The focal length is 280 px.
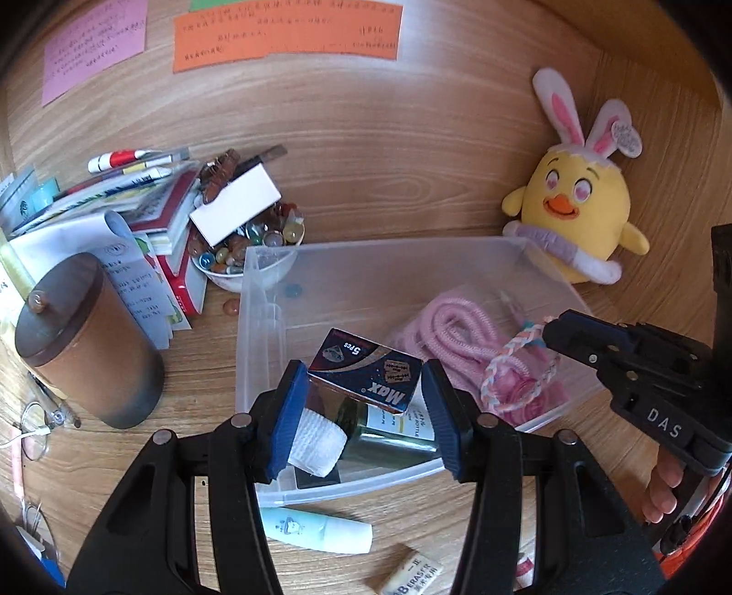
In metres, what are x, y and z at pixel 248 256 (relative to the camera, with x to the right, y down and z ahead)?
(-0.080, -0.028, 0.179)

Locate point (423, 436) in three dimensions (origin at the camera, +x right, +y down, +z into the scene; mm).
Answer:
(31, 76, 138)

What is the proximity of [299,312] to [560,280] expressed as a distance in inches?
9.23

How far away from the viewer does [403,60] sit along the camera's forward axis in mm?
199

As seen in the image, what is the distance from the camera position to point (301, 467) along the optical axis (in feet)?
0.36

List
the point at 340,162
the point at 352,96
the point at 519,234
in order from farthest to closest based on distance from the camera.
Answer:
1. the point at 519,234
2. the point at 340,162
3. the point at 352,96

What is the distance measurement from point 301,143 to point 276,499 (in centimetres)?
27.8

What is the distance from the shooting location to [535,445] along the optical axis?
6.4 centimetres

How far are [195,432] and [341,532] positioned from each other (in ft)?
0.41

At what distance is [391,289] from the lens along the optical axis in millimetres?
247

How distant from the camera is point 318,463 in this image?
0.11 meters

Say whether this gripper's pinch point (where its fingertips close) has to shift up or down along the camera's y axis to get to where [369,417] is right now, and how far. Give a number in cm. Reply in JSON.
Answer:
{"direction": "down", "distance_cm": 2.6}

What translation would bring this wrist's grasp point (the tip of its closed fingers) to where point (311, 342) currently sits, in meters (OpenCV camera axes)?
(-0.045, 0.003, 0.096)

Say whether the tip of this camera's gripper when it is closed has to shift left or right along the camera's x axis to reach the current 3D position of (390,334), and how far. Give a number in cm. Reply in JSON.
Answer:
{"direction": "right", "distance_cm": 2.1}

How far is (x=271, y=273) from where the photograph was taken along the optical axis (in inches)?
8.19

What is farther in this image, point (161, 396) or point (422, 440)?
point (161, 396)

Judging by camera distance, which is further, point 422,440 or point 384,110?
point 384,110

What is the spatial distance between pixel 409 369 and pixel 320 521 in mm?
110

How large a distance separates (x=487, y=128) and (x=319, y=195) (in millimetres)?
219

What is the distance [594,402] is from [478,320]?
16.5 centimetres

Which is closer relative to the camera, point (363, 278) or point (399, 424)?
point (399, 424)

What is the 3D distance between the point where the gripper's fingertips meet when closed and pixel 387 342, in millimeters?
105

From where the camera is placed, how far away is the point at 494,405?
163 millimetres

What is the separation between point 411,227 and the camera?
352mm

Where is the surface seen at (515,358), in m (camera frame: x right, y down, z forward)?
(0.108, 0.045, 0.180)

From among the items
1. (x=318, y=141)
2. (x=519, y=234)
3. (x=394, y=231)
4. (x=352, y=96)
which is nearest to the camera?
(x=352, y=96)

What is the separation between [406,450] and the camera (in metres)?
0.14
